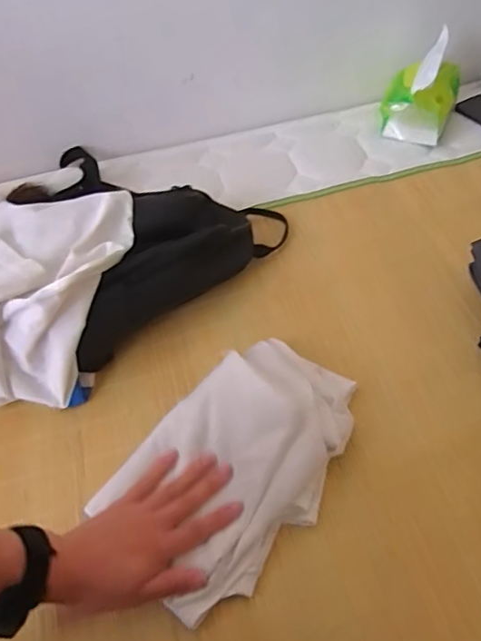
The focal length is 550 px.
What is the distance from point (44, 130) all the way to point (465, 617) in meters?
0.882

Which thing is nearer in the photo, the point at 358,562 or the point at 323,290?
the point at 358,562

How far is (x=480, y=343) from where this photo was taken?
2.062 feet

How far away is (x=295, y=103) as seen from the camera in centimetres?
98.3

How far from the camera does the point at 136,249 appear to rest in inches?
26.57

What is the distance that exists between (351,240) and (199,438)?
352 millimetres

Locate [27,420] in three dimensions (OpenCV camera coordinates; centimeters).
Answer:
(-24.4, 11.3, 65.4)

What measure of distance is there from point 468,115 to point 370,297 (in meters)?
0.489

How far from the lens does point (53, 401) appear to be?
0.649 m

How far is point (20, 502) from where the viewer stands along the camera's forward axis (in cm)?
59.4

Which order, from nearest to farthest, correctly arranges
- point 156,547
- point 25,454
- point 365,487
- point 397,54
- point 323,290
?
point 156,547, point 365,487, point 25,454, point 323,290, point 397,54

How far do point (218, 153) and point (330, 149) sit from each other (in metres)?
0.202

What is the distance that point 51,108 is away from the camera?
88.2 cm

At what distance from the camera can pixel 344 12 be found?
2.875 ft

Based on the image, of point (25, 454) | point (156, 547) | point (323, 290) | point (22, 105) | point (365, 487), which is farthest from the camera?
point (22, 105)

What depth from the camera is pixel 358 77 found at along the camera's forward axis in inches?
38.75

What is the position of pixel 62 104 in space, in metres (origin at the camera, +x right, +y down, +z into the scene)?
(-0.290, -0.352, 0.882)

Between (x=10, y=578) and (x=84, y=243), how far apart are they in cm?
35.7

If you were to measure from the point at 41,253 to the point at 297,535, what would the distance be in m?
0.428

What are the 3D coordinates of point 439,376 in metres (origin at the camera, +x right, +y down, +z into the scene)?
(0.222, 0.061, 0.605)

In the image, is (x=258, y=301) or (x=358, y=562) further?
(x=258, y=301)

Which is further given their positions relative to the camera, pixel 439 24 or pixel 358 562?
pixel 439 24

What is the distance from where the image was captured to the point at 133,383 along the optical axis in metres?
0.667
